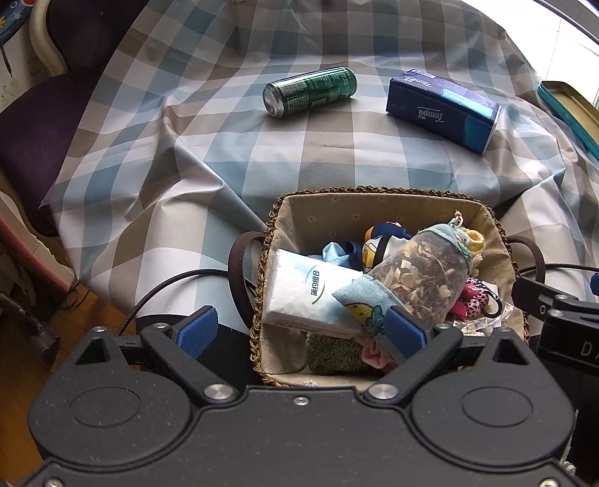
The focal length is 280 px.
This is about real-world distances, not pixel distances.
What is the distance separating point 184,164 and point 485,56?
752 millimetres

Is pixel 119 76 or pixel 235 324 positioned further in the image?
pixel 119 76

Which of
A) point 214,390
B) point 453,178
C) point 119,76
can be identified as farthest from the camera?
point 119,76

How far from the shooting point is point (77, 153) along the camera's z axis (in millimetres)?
378

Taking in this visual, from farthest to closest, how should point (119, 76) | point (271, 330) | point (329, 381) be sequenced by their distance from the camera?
point (119, 76), point (271, 330), point (329, 381)

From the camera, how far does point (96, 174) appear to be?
335mm

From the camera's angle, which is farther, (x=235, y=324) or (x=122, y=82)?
(x=122, y=82)

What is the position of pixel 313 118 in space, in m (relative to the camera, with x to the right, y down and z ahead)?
(0.016, -0.176, 0.365)

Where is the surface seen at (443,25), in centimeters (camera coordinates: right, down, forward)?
(35.1, -54.5, 46.5)

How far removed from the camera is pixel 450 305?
0.603ft

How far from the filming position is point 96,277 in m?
0.25

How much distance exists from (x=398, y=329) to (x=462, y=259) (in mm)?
108

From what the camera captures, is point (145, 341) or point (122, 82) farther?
point (122, 82)

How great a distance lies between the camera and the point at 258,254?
0.26m

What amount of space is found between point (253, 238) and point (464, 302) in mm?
182

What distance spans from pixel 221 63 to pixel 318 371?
65.8 cm

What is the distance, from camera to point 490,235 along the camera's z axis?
238 millimetres

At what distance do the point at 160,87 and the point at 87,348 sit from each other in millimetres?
607

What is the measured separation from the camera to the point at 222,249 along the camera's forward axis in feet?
0.84

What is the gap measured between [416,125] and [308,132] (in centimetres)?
15.8

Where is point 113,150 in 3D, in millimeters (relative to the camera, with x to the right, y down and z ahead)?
(-314, -155, 366)

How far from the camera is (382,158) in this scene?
309 mm

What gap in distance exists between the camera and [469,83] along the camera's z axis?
489 millimetres
